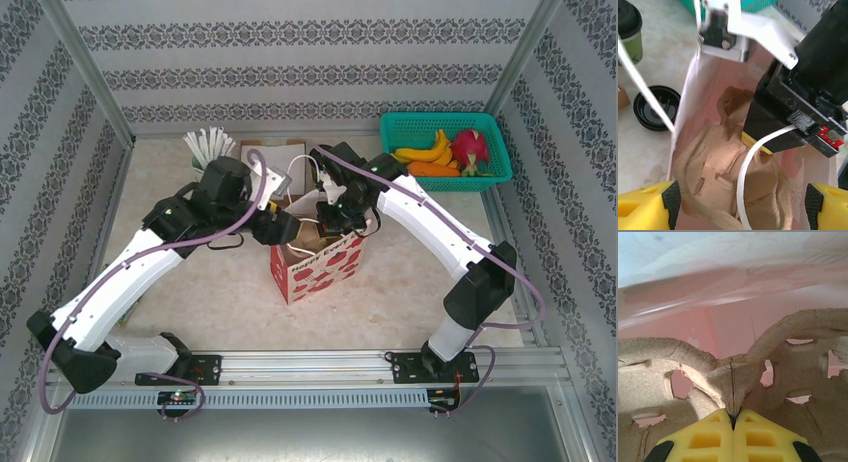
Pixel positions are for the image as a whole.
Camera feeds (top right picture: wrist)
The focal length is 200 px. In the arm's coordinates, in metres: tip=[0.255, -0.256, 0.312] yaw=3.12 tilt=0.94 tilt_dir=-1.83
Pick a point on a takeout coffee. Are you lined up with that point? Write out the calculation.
Takeout coffee: at (628, 21)
Going straight down, the gripper lands at: (710, 202)
Error right in the picture ≈ -0.144 m
Error up in the picture ≈ 0.276 m
Picture right, in the arm's axes = (cos(yaw), sin(yaw)) = (cos(3.12), sin(3.12)) = (-1.000, 0.022)
Picture up, in the arm's axes = (-sin(yaw), cos(yaw)) = (-0.022, -1.000)
Move = error right * picture right + error up * picture up = -0.144 * (-1.000, 0.022) + 0.276 * (-0.022, -1.000) = (0.138, -0.279) m
Target = tip + move = (0.255, -0.256) + (0.138, -0.279) = (0.393, -0.535) m
Length of the move = sqrt(0.138^2 + (-0.279)^2) = 0.311 m
Lined up (within 0.02 m)? 0.311 >= 0.02, so no
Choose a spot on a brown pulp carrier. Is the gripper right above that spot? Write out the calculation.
Brown pulp carrier: at (710, 179)
Going straight down, the gripper lands at: (710, 202)
Error right in the picture ≈ 0.001 m
Error up in the picture ≈ 0.022 m
Picture right, in the arm's axes = (cos(yaw), sin(yaw)) = (cos(3.12), sin(3.12)) = (-1.000, 0.022)
Picture up, in the arm's axes = (-sin(yaw), cos(yaw)) = (-0.022, -1.000)
Move = error right * picture right + error up * picture up = 0.001 * (-1.000, 0.022) + 0.022 * (-0.022, -1.000) = (-0.001, -0.022) m
Target = tip + move = (0.255, -0.256) + (-0.001, -0.022) = (0.254, -0.278) m
Length of the move = sqrt((-0.001)^2 + (-0.022)^2) = 0.022 m
Lined up (within 0.02 m)? 0.022 >= 0.02, so no
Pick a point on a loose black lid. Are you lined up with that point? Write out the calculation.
Loose black lid: at (668, 101)
Going straight down, the gripper lands at: (710, 202)
Error right in the picture ≈ -0.069 m
Error up in the picture ≈ 0.193 m
Picture right, in the arm's axes = (cos(yaw), sin(yaw)) = (cos(3.12), sin(3.12)) = (-1.000, 0.022)
Picture up, in the arm's axes = (-sin(yaw), cos(yaw)) = (-0.022, -1.000)
Move = error right * picture right + error up * picture up = -0.069 * (-1.000, 0.022) + 0.193 * (-0.022, -1.000) = (0.065, -0.195) m
Target = tip + move = (0.255, -0.256) + (0.065, -0.195) = (0.320, -0.451) m
Length of the move = sqrt(0.065^2 + (-0.195)^2) = 0.206 m
Lined up (within 0.02 m)? 0.206 >= 0.02, so no
